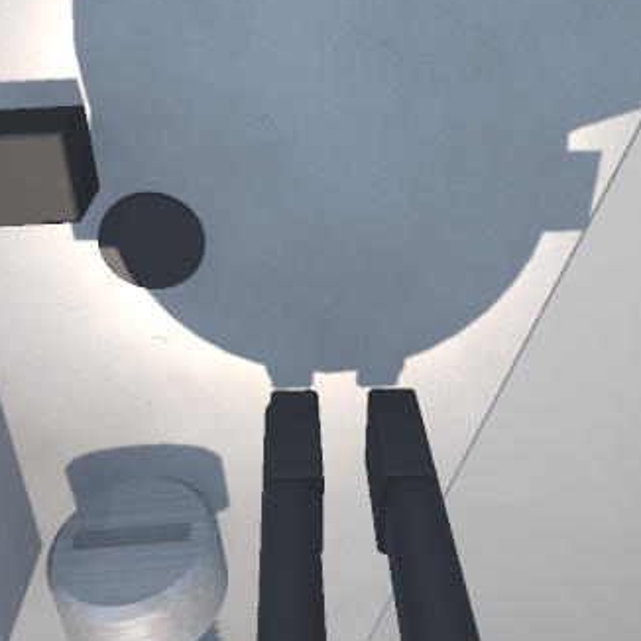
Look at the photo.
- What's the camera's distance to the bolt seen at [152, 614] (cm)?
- 14.8 centimeters.
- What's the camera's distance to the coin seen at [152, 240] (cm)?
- 14.0 centimeters.
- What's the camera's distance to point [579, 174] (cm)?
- 13.9 centimeters.
